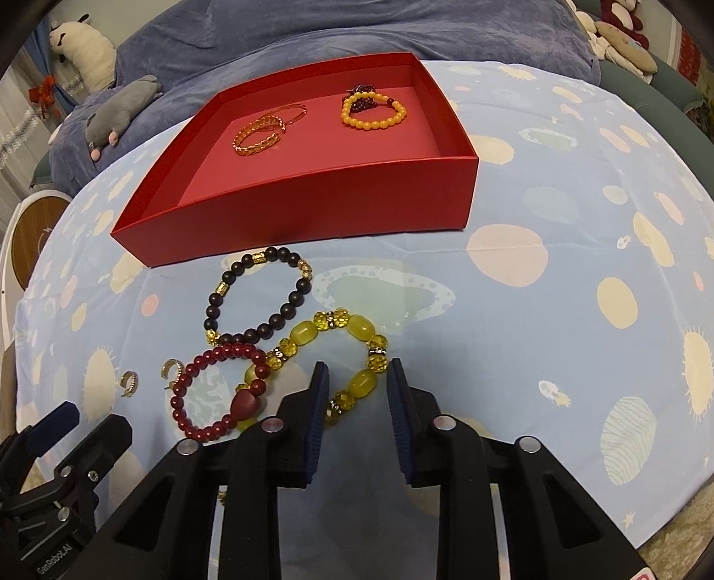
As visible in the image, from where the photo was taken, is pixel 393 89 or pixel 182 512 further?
pixel 393 89

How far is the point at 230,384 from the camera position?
0.134 metres

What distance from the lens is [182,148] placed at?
22.2 centimetres

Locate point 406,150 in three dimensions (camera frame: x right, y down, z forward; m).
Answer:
(0.039, -0.109, 0.201)

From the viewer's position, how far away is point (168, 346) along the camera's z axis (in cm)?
15.2

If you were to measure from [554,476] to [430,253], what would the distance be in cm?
12.4

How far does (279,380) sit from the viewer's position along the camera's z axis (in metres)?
0.132

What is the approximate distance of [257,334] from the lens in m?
0.142

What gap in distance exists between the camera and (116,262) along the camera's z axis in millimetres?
211

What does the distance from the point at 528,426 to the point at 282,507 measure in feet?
0.389

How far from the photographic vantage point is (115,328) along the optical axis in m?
0.169

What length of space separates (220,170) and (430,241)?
0.703 feet

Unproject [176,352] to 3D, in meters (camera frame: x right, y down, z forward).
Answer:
(-0.113, 0.038, 0.149)

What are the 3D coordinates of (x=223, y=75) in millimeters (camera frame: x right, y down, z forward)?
(-457, -743, 690)

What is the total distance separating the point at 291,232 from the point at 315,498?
0.141 metres

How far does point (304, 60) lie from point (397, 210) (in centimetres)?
81.7

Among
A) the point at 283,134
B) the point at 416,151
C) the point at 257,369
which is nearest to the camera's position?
the point at 257,369

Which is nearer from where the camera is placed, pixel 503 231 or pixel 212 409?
pixel 212 409

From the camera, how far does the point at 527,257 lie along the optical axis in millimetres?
141

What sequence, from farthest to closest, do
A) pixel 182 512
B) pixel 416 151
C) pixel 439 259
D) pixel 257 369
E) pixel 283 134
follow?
1. pixel 283 134
2. pixel 416 151
3. pixel 439 259
4. pixel 257 369
5. pixel 182 512

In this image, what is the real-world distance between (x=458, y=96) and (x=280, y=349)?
0.308 metres

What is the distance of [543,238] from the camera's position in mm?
145
